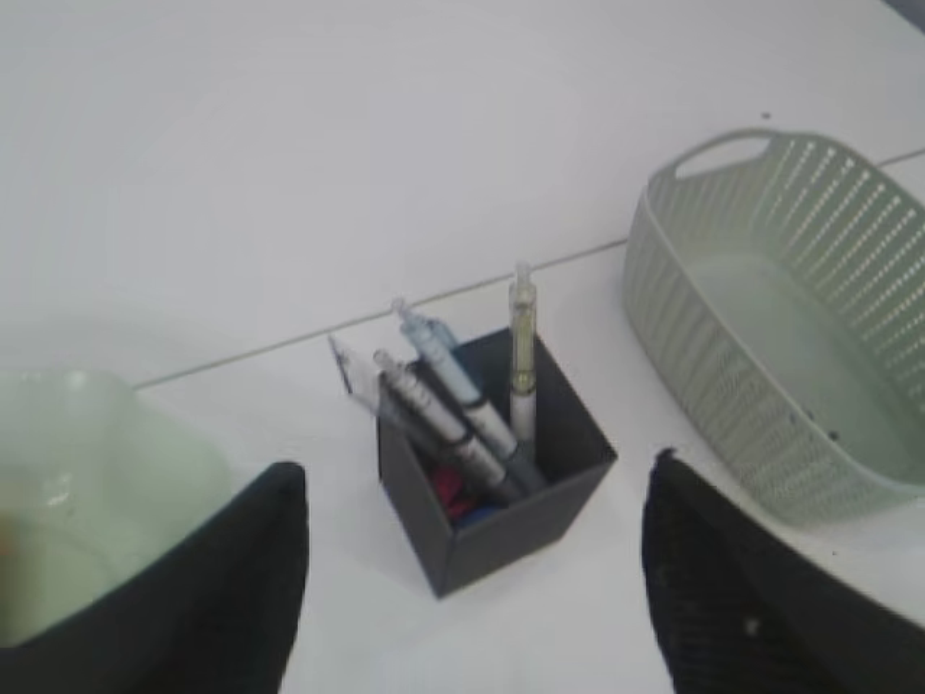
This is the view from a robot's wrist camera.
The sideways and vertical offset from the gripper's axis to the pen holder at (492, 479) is 0.4in to the right and 4.1in down.
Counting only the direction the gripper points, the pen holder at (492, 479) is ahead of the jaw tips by 6.6in.
